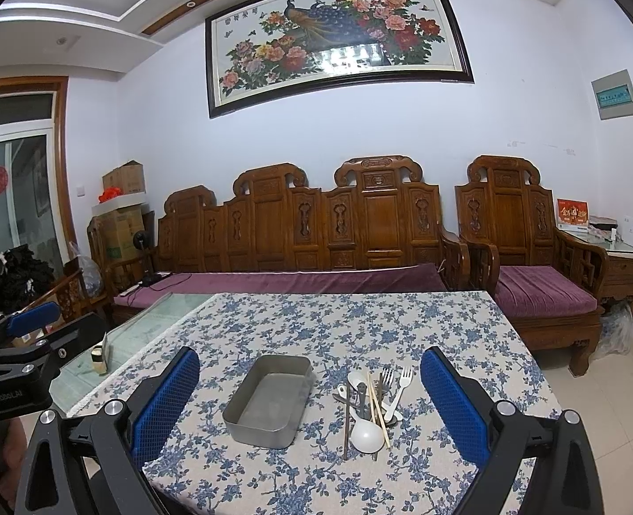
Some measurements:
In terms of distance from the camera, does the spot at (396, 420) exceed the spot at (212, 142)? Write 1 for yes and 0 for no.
0

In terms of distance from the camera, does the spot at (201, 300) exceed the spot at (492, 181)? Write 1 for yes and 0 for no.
0

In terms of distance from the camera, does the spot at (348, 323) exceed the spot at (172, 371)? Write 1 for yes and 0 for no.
1

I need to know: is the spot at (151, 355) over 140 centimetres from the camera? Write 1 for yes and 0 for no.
0

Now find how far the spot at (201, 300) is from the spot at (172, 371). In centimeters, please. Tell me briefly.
Roughly 106.1 centimetres in a straight line.

